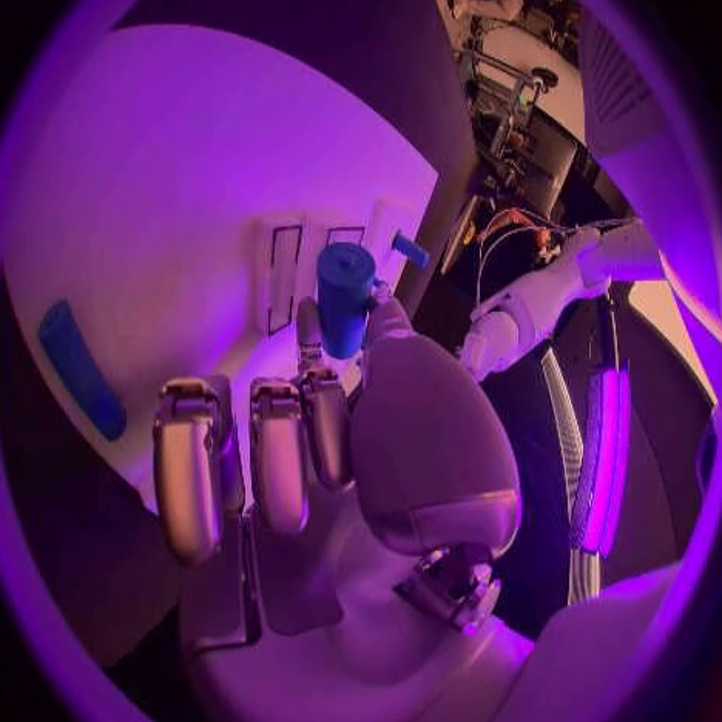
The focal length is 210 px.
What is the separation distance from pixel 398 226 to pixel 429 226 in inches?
6.07

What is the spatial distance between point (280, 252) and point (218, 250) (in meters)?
0.031

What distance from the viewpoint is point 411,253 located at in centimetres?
21.5

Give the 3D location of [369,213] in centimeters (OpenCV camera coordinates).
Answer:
(0.8, -10.3, 16.2)

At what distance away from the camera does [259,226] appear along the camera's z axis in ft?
0.288

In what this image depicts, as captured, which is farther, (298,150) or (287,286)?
(287,286)

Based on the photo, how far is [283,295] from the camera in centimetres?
11.4

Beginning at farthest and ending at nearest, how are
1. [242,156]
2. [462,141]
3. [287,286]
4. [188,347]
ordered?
[462,141] > [287,286] > [188,347] > [242,156]

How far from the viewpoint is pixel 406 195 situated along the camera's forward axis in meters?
0.199

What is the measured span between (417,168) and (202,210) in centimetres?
21.7

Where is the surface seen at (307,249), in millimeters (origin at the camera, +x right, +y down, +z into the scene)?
(-30, -51, 109)

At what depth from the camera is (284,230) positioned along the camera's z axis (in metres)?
0.090

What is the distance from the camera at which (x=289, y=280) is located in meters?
0.112

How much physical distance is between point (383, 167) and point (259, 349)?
0.152 m

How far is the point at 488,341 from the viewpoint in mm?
322

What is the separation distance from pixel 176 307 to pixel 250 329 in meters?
0.051

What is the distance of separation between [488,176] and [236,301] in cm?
71.0

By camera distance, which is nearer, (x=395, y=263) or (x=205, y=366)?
(x=205, y=366)

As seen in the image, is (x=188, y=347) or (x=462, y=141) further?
(x=462, y=141)

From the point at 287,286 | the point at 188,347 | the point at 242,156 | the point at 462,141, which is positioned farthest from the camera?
the point at 462,141

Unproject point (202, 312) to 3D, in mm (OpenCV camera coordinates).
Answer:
(-79, -19, 84)

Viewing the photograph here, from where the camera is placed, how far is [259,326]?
121mm

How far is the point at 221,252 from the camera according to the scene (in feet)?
0.256
